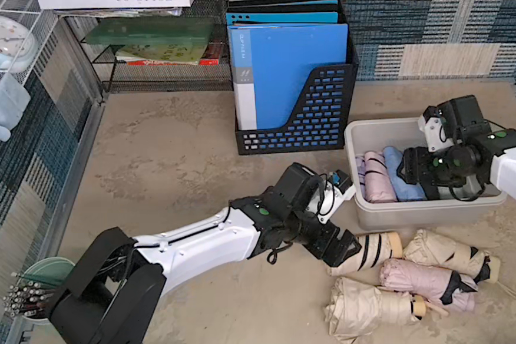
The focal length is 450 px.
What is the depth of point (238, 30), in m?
0.906
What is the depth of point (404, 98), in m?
1.213
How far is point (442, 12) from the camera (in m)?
1.106
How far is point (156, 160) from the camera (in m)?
1.081
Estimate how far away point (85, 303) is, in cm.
46.9
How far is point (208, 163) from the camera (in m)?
1.072
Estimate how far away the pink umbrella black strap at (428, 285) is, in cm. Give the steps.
Actual span ~ 18.5 cm
Edge pixels: (379, 274), (477, 296)
Span in pixels = sqrt((477 - 379)**2 + (296 - 274)**2) = 100 px
Depth = focal length * actual span / span in pixels = 450 * 18.5 / 100 = 83.2 cm
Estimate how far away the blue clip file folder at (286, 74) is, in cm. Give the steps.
Actual span ~ 22.6 cm
Edge pixels: (286, 22), (286, 125)
Span in pixels = 125 - 22 = 103 px
Depth = focal length * actual span / span in pixels = 450 * 22.6 / 103 = 98.7 cm
